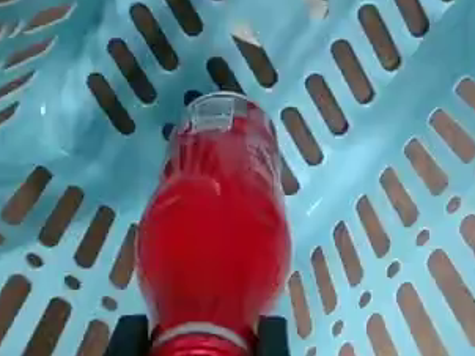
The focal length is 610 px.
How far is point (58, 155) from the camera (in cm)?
33.0
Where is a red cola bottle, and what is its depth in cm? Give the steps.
Position in the image: (211, 224)
Edge pixels: (140, 284), (282, 284)
Span in pixels = 282 - 140 = 142 px
Actual span ≈ 3.8 cm
Distance = focal length × actual span / span in pixels = 610 × 3.8 / 142 = 16.3 cm
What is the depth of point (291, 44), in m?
0.314
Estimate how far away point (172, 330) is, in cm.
13.5
